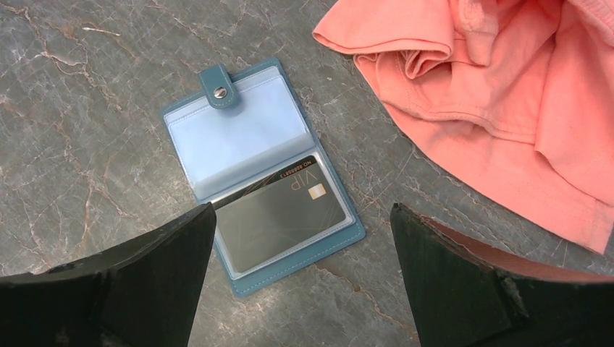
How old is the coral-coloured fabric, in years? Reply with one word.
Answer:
Unknown
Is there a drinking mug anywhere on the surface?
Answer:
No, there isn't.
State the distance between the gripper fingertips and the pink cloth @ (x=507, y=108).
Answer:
7.4 in
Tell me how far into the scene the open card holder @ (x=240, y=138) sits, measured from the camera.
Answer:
9.1 in
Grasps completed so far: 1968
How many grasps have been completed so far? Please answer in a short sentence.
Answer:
So far, 1968 grasps have been completed.
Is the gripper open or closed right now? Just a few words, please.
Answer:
It is open.
